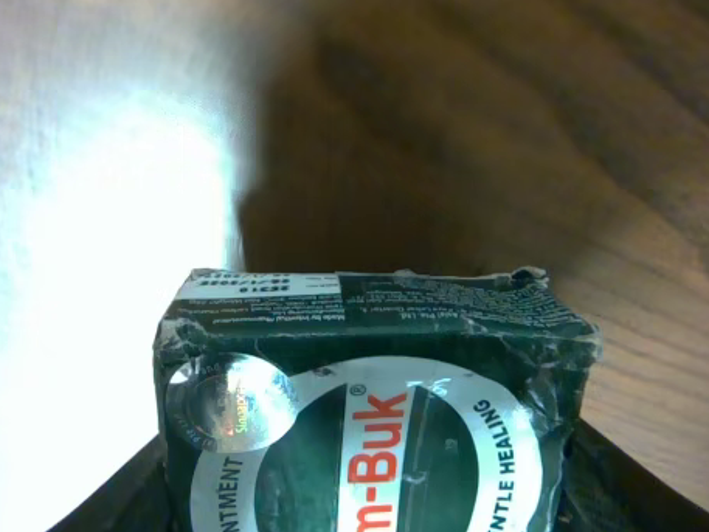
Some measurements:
Question: The surface at (202, 416) closer than 3.4 cm to the lens? (Y/N)
Answer: N

Question: The surface at (73, 329) closer than 20 cm to the lens? (Y/N)
Answer: Y

Question: The surface at (486, 362) closer than 3 cm to the lens? (Y/N)
Answer: N

Question: The surface at (438, 323) closer than 3 cm to the lens? (Y/N)
Answer: N

Question: The surface at (53, 335) closer than 4 cm to the lens? (Y/N)
Answer: N

